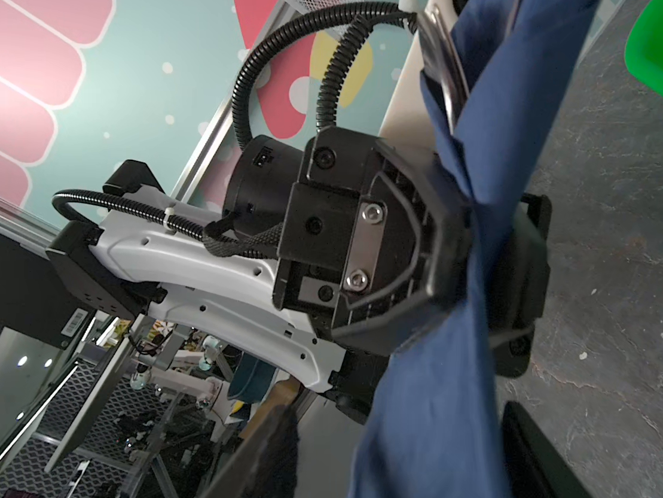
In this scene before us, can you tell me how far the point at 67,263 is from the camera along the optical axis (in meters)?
0.351

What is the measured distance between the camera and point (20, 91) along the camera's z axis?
68.3 cm

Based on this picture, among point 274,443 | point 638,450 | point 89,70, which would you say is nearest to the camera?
point 274,443

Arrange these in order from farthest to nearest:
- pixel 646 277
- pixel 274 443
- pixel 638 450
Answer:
pixel 646 277 > pixel 638 450 > pixel 274 443

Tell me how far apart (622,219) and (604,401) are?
167mm

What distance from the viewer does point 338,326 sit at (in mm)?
129

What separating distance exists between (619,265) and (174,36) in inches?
26.32

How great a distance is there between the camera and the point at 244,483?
77 mm

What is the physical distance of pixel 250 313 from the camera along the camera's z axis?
420 millimetres

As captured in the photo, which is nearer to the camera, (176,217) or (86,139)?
(176,217)

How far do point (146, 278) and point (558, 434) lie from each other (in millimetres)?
364

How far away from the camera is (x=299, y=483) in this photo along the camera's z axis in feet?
2.520

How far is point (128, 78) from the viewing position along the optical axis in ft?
2.183

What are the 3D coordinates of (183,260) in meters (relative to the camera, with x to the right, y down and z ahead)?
(-0.108, 0.006, 0.332)

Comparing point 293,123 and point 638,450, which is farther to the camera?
point 293,123

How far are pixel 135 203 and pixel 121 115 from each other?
1.323 ft

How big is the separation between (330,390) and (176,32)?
1.776 feet

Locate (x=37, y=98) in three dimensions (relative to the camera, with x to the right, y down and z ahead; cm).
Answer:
(-44.6, -22.3, 68.6)

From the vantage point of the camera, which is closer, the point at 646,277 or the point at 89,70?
the point at 646,277

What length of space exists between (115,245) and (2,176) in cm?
54.0

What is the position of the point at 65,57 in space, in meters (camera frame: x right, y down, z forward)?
(-0.396, -0.276, 0.658)

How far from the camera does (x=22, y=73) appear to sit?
672 millimetres

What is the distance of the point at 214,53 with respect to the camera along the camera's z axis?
64.2cm
